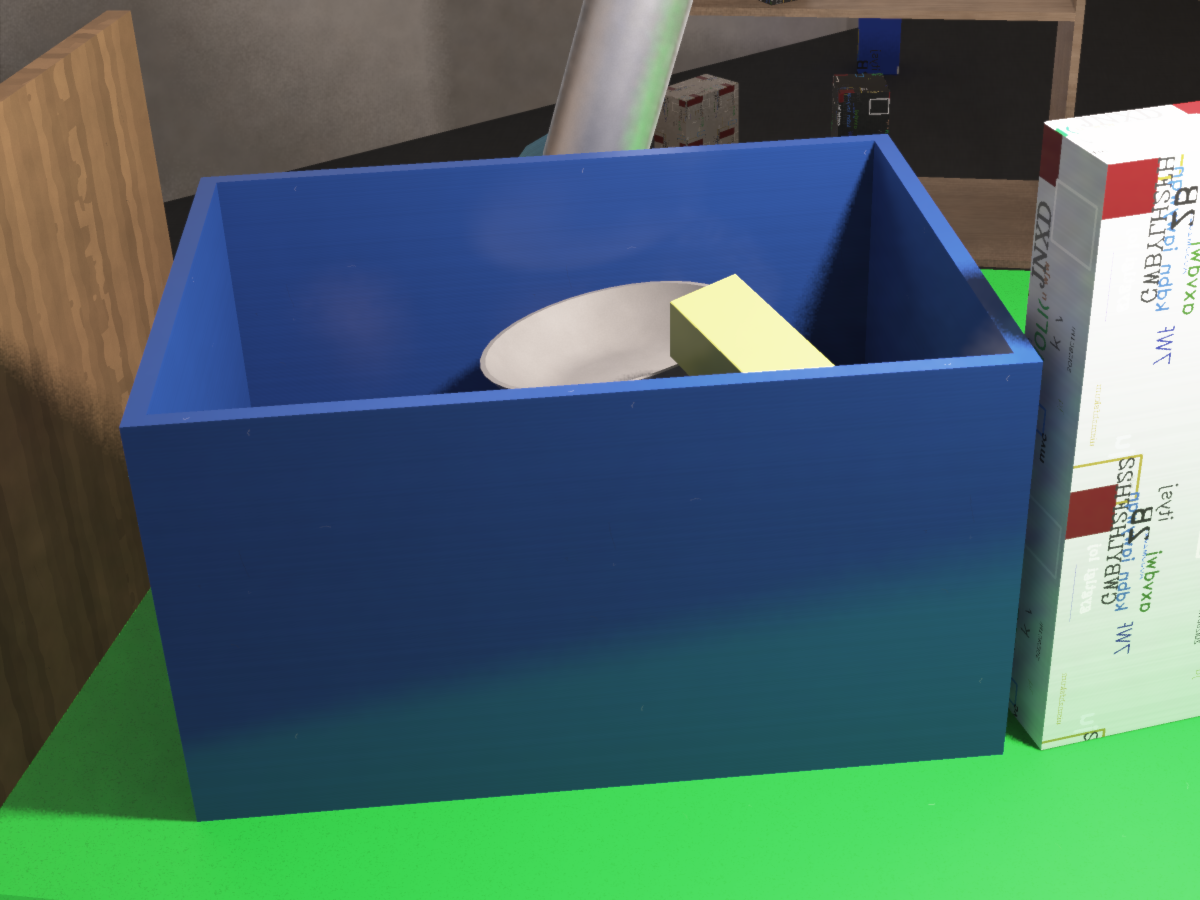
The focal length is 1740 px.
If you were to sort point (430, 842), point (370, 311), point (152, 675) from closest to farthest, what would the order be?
point (430, 842)
point (152, 675)
point (370, 311)

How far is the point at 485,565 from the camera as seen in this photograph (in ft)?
2.584

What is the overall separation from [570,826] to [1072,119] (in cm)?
40.1

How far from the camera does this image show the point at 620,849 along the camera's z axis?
2.688 ft

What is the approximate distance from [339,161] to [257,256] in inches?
97.89

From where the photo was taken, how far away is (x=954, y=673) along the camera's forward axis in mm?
841

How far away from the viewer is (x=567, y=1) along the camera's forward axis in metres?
3.615

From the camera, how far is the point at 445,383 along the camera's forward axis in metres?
1.065

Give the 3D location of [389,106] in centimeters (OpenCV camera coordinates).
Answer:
(-42.1, -68.7, 347.3)

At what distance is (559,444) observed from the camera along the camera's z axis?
0.760 metres

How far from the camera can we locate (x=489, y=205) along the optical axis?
1011 millimetres

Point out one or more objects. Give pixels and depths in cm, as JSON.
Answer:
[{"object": "bowl", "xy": [590, 339], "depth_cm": 101.1}]

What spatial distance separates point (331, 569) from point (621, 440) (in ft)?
0.473

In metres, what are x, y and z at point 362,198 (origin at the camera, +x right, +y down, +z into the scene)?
(-0.137, -0.145, 1.002)

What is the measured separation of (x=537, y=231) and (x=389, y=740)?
334 mm

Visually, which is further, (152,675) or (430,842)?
(152,675)

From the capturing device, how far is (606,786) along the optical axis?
33.75 inches

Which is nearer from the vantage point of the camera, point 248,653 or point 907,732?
point 248,653
